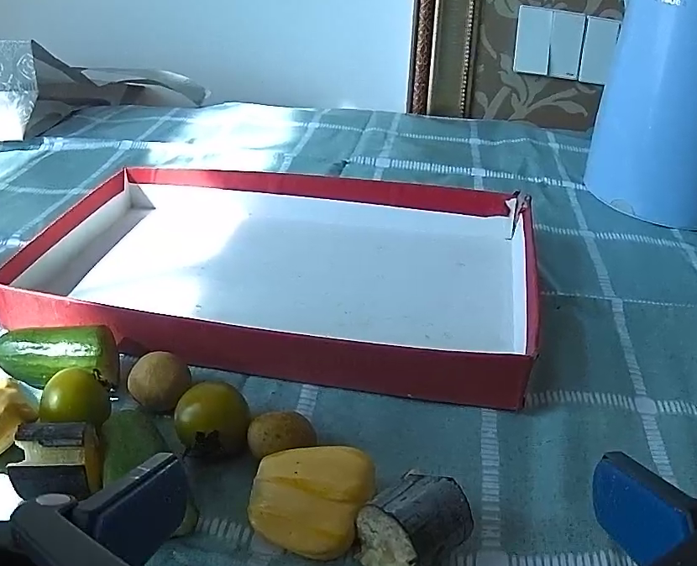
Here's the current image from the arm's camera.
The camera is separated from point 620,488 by 113 millimetres.
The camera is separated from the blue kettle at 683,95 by 462 millimetres.
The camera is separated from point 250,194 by 476 millimetres.
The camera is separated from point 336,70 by 817 millimetres.
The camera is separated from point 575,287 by 408 millimetres.
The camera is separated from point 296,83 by 834 millimetres.
